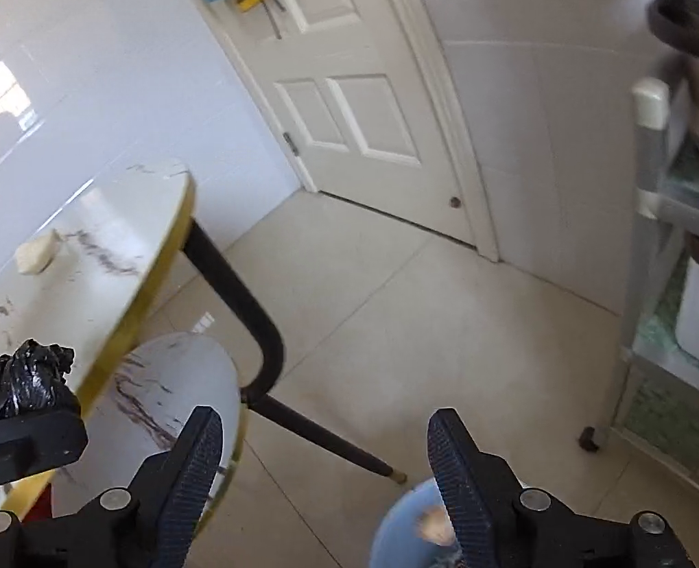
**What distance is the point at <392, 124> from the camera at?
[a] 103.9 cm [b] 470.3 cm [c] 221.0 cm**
a

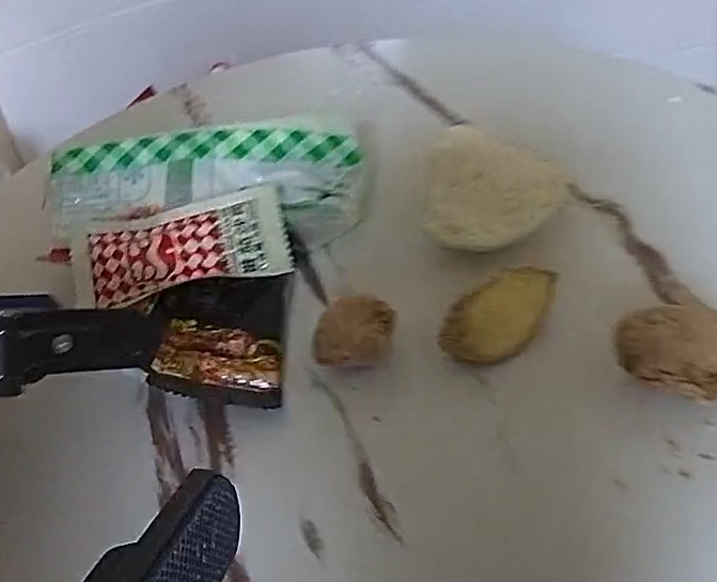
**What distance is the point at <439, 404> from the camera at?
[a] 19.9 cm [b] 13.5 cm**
a

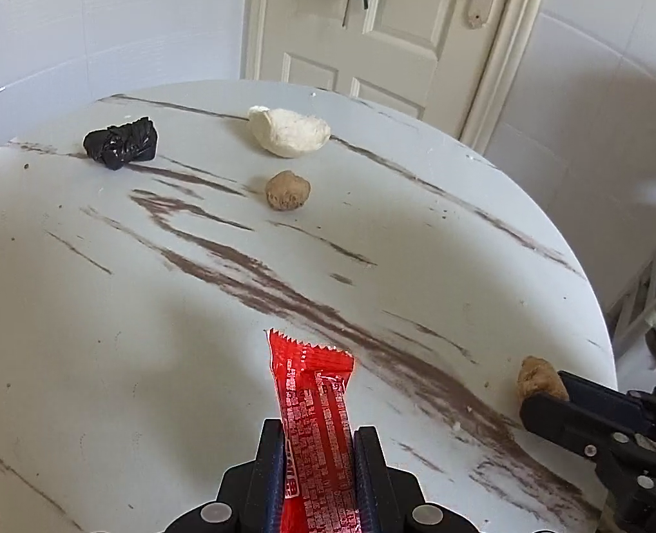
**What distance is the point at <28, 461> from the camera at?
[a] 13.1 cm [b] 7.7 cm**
a

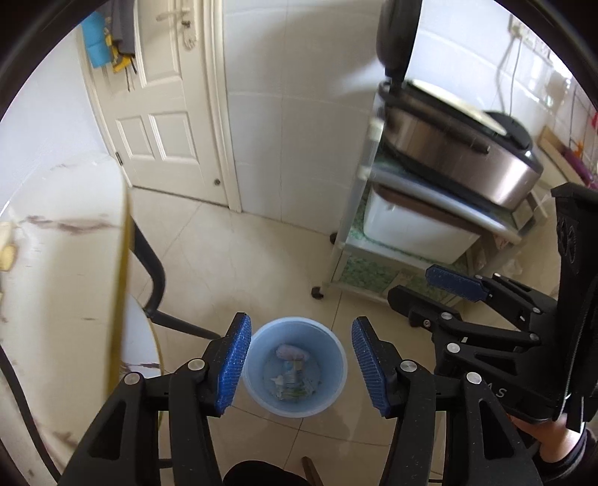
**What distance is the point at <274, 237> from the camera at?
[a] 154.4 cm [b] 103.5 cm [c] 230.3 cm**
b

